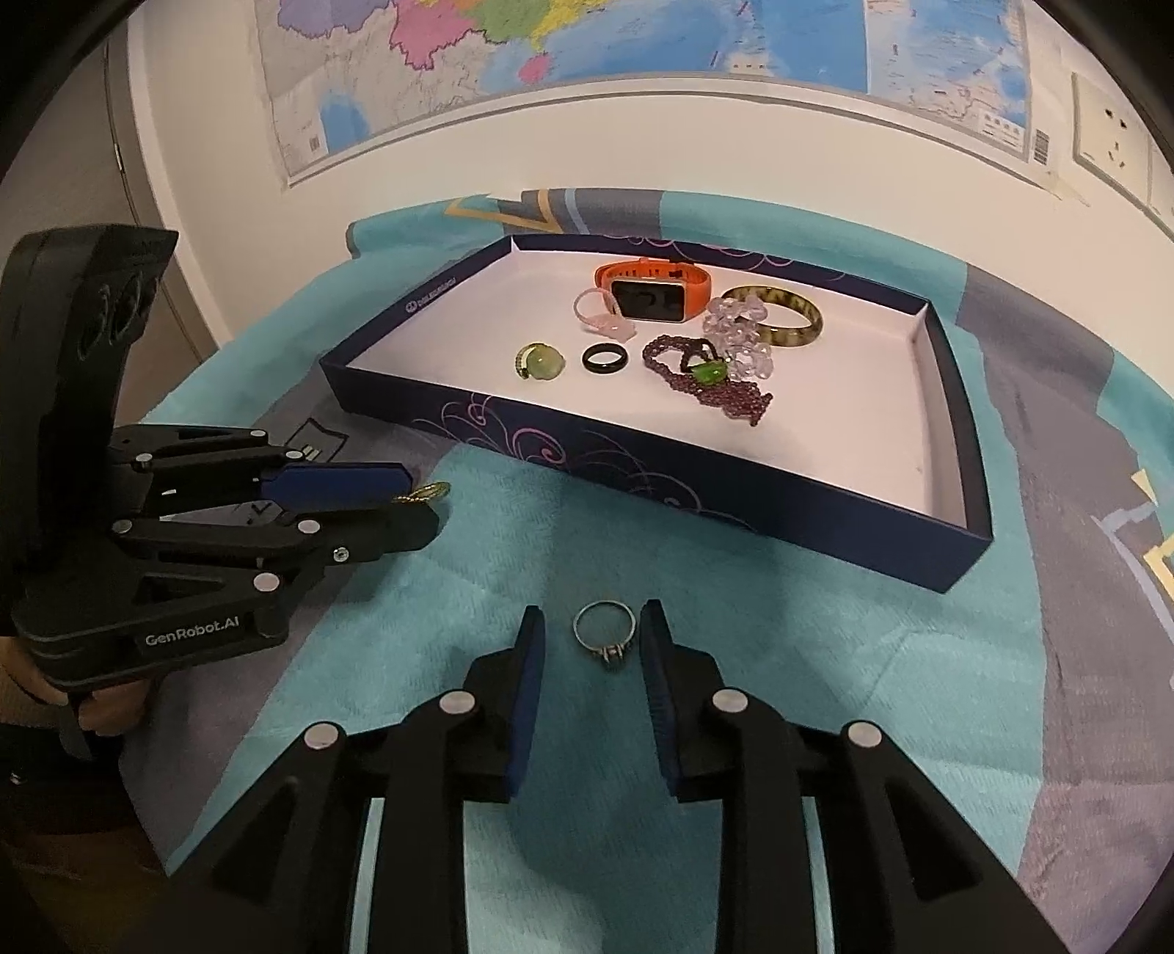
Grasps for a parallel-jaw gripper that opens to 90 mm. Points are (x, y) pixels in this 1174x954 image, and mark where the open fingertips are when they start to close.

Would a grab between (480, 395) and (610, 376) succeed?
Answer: No

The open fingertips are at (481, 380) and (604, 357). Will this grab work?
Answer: Yes

